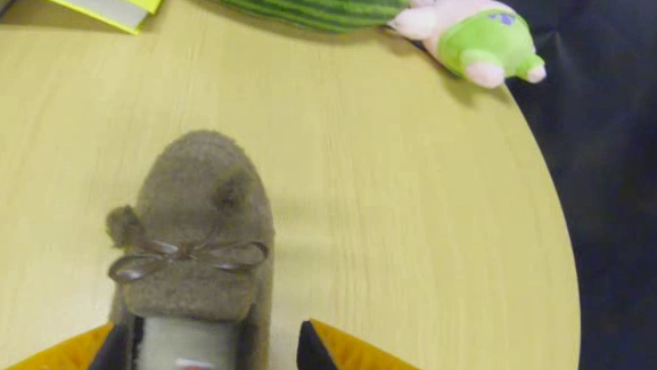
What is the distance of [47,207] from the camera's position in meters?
0.191

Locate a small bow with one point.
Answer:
(186, 259)

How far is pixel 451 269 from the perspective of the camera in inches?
11.47

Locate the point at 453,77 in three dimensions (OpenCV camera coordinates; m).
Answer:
(0.189, -0.167, 0.482)

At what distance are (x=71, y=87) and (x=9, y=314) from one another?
0.227m

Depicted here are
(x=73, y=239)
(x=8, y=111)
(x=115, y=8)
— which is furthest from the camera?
(x=115, y=8)

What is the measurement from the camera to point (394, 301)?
0.835 feet

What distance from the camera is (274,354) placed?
0.667ft

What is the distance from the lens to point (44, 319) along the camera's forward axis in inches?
6.10

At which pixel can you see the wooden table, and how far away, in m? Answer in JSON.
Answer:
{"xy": [382, 203], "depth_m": 0.301}

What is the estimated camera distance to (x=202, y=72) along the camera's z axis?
0.314 metres

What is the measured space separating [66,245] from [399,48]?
46.9cm

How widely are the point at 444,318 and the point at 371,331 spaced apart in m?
0.070

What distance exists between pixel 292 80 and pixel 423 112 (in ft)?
0.506

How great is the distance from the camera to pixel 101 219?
0.204 metres

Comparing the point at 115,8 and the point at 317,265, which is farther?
the point at 115,8

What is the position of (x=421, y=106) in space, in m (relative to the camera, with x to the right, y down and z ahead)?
(0.113, -0.100, 0.406)

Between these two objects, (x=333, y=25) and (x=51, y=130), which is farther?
(x=333, y=25)

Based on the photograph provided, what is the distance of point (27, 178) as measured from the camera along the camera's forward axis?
0.640ft
